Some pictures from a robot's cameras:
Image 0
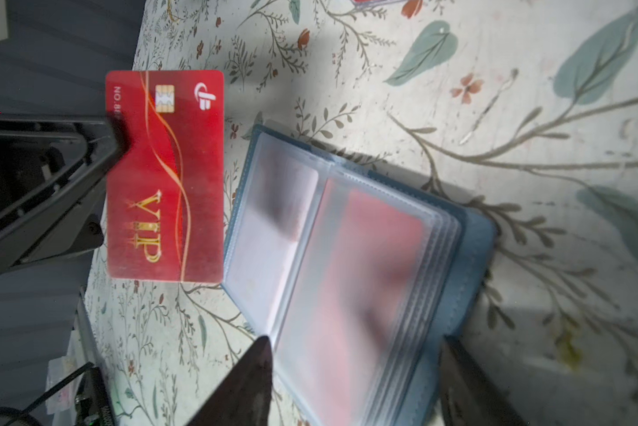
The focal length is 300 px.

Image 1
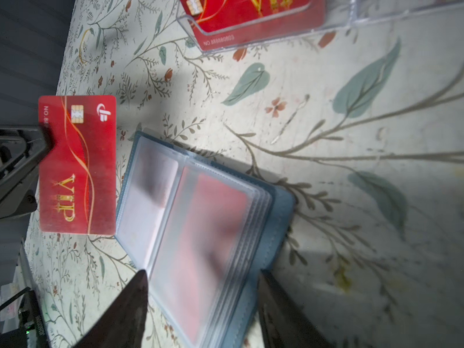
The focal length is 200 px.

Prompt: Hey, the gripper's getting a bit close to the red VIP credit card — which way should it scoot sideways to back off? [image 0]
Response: Right

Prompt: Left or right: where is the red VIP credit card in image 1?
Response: Left

